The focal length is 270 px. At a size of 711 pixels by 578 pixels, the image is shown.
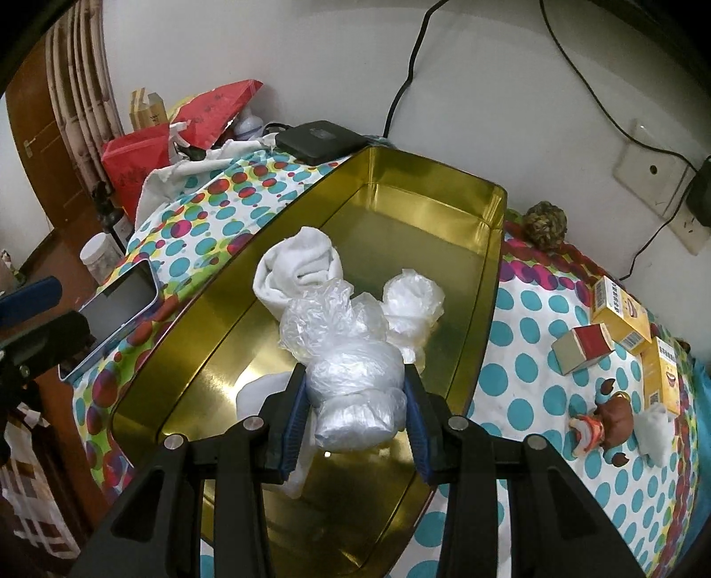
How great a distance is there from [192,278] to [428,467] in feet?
0.716

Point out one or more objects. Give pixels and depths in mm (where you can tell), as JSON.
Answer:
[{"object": "small red-and-grey box", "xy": [582, 347], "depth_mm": 148}, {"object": "white wad", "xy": [656, 427]}, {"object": "brown figurine", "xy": [609, 418]}]

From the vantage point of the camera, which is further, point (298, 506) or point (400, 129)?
point (400, 129)

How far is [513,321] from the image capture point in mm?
200

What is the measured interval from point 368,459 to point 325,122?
1.493ft

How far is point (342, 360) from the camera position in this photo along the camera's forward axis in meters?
0.102

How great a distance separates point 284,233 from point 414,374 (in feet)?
0.470

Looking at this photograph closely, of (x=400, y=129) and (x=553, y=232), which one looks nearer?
(x=553, y=232)

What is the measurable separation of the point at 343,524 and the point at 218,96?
641 millimetres

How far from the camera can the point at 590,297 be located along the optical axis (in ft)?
0.716

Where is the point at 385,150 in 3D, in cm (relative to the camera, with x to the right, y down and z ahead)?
(3.2, -16.1, 25.8)

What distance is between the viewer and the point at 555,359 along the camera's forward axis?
0.576ft

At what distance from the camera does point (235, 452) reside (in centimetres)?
6.3

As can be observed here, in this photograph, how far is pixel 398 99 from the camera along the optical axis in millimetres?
291

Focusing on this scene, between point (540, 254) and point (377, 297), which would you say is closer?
point (377, 297)

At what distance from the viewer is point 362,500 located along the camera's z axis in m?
0.124

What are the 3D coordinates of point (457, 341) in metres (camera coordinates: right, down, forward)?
(0.073, 0.028, 0.185)

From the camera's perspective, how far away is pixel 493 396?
16.4 centimetres
